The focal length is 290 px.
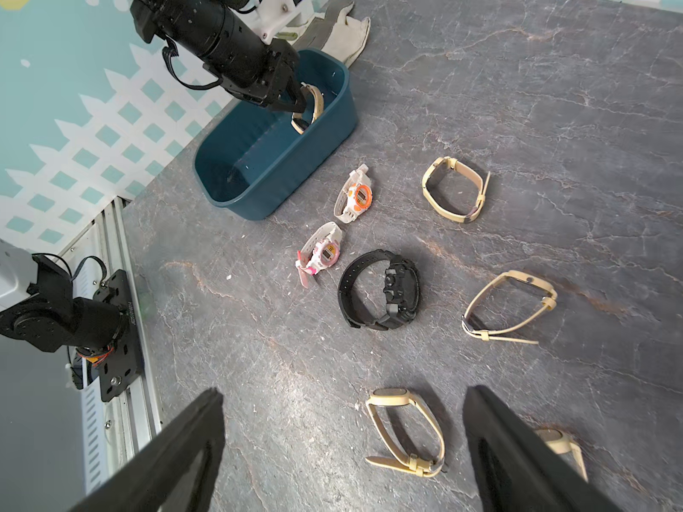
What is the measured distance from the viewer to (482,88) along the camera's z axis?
349 millimetres

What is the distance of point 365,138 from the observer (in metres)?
0.397

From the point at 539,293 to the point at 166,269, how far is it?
0.508 metres

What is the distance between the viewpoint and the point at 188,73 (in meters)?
0.563

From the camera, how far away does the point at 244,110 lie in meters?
0.444

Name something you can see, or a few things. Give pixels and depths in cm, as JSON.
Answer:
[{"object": "beige loose watch", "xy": [404, 434], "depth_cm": 25.3}]

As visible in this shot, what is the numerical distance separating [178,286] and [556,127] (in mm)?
525

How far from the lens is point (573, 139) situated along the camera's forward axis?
28.4 cm

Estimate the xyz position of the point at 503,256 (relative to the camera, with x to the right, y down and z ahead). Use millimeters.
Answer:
(154, 0, 273)

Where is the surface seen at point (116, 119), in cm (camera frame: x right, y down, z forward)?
(-43.4, -24.6, 54.5)

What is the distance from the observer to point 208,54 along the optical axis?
0.296 meters

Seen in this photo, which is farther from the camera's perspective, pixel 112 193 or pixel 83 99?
pixel 112 193

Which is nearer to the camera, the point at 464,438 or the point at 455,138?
the point at 464,438

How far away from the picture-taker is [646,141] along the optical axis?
25.8 centimetres

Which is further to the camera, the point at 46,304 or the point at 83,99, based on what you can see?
the point at 83,99

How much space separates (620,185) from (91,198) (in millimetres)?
857

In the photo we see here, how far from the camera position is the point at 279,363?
0.325 meters

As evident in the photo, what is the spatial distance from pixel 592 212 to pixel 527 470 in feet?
0.904
